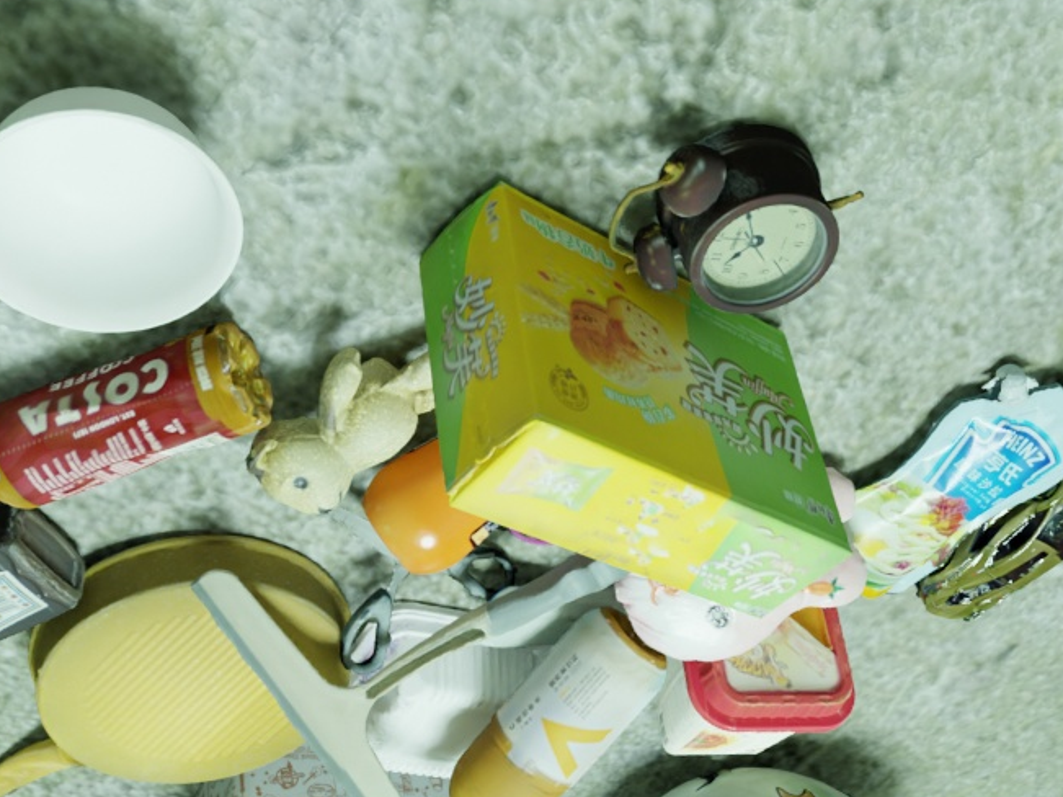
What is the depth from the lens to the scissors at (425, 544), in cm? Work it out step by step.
Edges: (344, 666), (511, 559)
Actual size across the view ≈ 11.9 cm
Size in pixels = √((511 - 344)² + (666 - 559)²) = 198 px
Focal length ≈ 1500 px
Depth = focal length × actual size / size in pixels = 1500 × 11.9 / 198 = 90.2 cm
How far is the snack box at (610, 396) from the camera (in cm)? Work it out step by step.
Edges: (425, 316), (849, 542)
Actual size across the view ≈ 23.9 cm
Size in pixels = √((849 - 425)² + (542 - 316)²) = 480 px
Depth = focal length × actual size / size in pixels = 1500 × 23.9 / 480 = 74.7 cm
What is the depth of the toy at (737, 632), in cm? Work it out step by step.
Edges: (624, 613), (853, 490)
Actual size across the view ≈ 15.9 cm
Size in pixels = √((853 - 624)² + (613 - 490)²) = 260 px
Depth = focal length × actual size / size in pixels = 1500 × 15.9 / 260 = 91.7 cm
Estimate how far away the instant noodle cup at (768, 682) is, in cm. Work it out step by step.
Edges: (660, 718), (848, 660)
Actual size across the view ≈ 13.2 cm
Size in pixels = √((848 - 660)² + (718 - 660)²) = 197 px
Depth = focal length × actual size / size in pixels = 1500 × 13.2 / 197 = 100.5 cm
